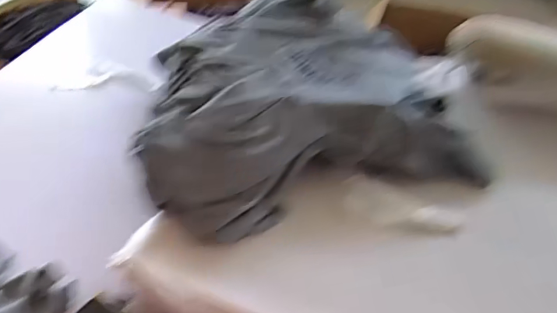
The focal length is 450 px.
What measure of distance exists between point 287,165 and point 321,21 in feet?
1.160

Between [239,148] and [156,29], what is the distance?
0.890 metres

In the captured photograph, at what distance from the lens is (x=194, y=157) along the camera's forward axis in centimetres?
70.8

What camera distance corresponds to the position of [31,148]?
1195 mm

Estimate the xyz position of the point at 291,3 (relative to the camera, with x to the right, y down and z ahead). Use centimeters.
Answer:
(2.7, -34.0, 99.7)

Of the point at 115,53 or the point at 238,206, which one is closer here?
the point at 238,206

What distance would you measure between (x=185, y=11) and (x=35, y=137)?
1166mm

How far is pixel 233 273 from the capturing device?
0.765m

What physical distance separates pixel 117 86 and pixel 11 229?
48.6 cm

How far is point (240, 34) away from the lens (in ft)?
3.071

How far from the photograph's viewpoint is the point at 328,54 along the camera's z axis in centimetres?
89.6

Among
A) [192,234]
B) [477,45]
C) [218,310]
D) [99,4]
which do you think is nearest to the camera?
[218,310]

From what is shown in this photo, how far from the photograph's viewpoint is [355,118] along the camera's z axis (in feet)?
2.814

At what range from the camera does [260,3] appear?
101.4cm

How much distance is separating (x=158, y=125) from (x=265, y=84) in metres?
0.214

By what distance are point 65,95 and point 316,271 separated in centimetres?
88.2

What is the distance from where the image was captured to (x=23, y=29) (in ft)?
5.698

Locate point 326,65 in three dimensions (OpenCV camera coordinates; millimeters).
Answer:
(93, -178, 882)

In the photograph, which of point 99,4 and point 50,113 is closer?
point 50,113

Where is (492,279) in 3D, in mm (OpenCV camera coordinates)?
(476, 275, 1032)

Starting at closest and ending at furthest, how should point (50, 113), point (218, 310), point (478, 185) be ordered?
point (218, 310)
point (478, 185)
point (50, 113)

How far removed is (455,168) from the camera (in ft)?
3.014

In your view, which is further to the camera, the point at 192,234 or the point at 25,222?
the point at 25,222
